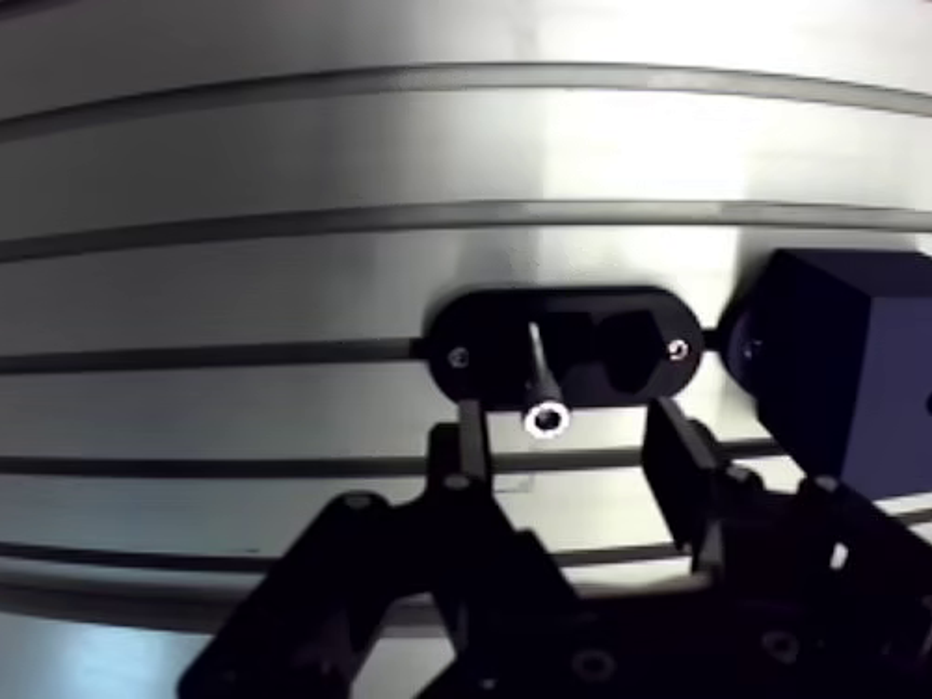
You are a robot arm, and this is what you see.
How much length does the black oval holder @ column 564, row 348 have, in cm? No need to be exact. Approx. 10 cm.
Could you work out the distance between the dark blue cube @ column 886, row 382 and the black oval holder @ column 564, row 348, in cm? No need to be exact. Approx. 12 cm.
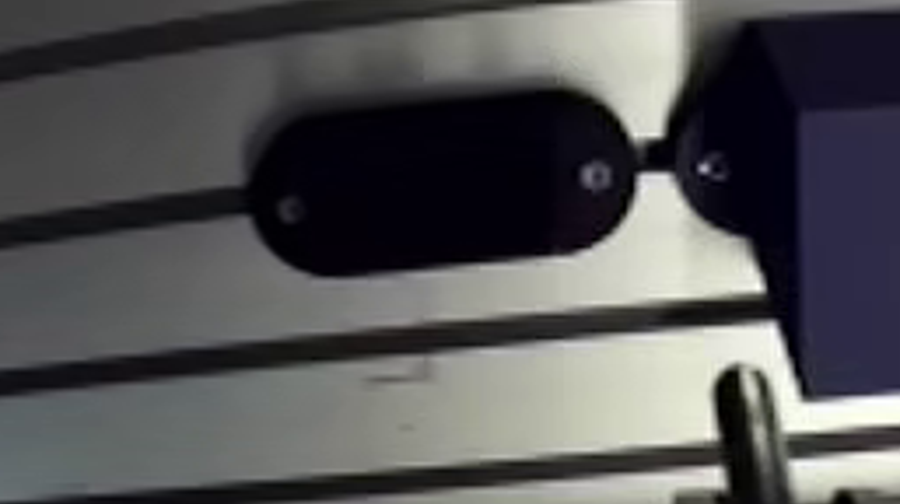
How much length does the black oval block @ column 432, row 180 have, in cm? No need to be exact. Approx. 11 cm.
